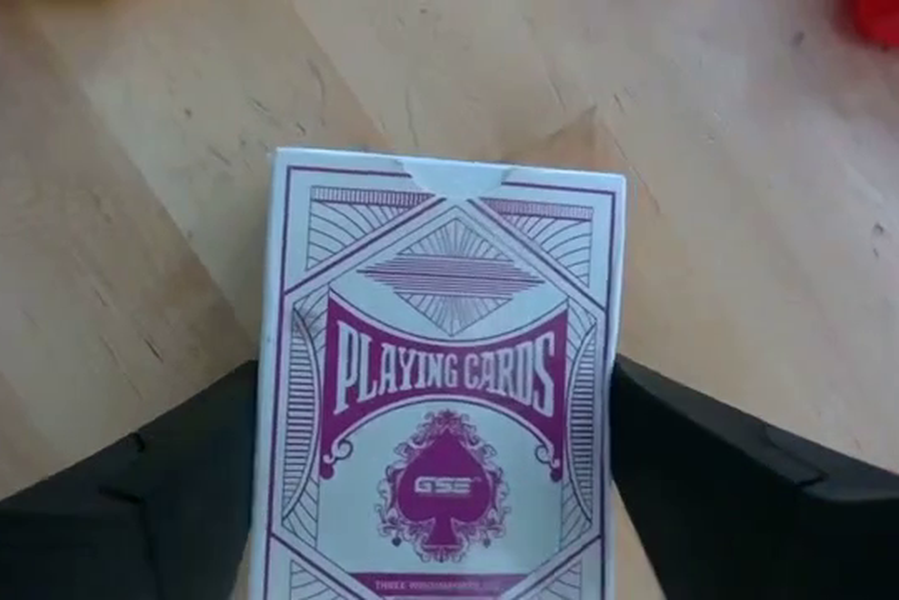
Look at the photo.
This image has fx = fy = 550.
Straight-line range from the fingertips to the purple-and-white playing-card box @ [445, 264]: 3.3 centimetres.
